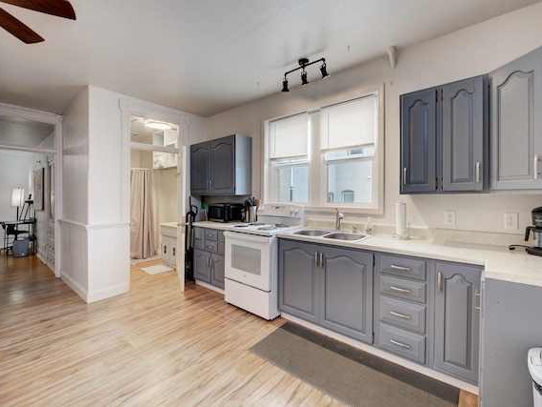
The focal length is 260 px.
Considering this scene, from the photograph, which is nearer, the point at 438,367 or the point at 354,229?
the point at 438,367

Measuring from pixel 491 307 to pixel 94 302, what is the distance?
3.88 metres

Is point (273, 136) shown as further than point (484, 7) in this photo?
Yes

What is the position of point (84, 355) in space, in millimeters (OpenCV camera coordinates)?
(-1537, 1248, 2186)

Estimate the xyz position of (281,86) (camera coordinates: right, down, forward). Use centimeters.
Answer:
(13, -145, 324)

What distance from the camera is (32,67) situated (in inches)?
110

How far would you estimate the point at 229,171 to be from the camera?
3681 millimetres

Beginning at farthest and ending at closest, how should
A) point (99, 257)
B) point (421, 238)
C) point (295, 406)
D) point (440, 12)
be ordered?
point (99, 257), point (421, 238), point (440, 12), point (295, 406)

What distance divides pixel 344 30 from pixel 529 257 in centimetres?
210

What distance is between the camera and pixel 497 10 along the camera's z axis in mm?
1888

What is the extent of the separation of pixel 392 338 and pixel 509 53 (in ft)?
7.61

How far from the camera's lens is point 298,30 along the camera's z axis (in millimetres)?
2131

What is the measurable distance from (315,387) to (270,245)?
4.10ft

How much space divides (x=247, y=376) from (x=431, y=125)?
236cm

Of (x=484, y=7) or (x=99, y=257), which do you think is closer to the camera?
(x=484, y=7)

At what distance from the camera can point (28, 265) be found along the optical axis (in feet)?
16.7

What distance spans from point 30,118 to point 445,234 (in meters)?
5.80

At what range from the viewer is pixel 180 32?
220 cm

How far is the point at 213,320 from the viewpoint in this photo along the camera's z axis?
2755 mm

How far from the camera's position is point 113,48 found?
2.43 meters

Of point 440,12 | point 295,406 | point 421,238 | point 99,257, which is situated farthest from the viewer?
point 99,257

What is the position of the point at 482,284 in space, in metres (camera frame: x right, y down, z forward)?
(1.19, 0.45, 1.44)

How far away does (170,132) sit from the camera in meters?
4.97
